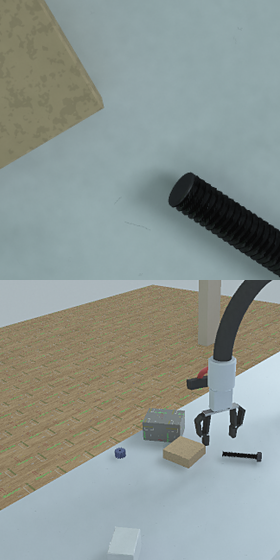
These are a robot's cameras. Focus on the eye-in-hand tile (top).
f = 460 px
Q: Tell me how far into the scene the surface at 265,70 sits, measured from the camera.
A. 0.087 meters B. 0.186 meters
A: B
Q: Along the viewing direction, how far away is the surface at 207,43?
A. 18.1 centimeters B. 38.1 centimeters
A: A
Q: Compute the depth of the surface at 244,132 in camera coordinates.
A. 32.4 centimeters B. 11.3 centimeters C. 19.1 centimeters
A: C
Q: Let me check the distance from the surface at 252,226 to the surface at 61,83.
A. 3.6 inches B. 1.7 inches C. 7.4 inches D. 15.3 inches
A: A
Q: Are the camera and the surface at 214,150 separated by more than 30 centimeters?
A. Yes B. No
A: B
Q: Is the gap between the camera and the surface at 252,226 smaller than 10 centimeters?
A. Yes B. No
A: B
